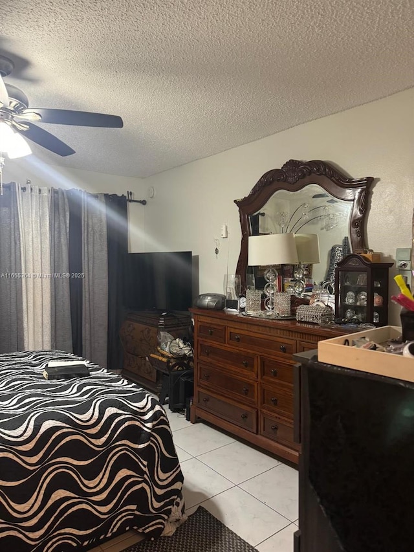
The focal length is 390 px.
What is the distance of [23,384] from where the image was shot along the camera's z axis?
2.21 m

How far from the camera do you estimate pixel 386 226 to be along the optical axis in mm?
2543

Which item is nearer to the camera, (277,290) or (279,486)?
(279,486)

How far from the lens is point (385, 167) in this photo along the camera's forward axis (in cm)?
253

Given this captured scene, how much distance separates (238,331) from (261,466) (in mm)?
939

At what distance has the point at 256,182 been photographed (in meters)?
3.41

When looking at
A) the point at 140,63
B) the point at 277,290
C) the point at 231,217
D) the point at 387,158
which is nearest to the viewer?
the point at 140,63

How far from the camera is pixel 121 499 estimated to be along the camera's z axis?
1.85 metres

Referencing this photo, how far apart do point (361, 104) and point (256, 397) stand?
2.14 metres

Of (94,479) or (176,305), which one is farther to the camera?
(176,305)

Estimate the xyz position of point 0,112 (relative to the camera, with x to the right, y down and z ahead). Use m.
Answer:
(-1.12, -0.89, 2.14)

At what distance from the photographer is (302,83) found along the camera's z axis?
2.34 meters

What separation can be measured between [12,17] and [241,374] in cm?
250

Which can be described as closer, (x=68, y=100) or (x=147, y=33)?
(x=147, y=33)

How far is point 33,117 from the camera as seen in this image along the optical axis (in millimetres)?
2184

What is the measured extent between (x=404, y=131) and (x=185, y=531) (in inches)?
103

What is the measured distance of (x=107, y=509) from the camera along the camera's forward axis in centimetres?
181

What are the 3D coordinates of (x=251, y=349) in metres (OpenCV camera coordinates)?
(0.32, 0.54, 2.87)

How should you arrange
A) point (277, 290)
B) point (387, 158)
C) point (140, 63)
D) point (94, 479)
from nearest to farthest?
point (94, 479) → point (140, 63) → point (387, 158) → point (277, 290)

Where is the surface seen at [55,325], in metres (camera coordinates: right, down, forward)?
(-1.66, 0.54, 4.30)

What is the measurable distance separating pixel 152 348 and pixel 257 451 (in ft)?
5.17

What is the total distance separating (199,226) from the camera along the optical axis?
4102mm

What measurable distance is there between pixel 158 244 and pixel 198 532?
131 inches
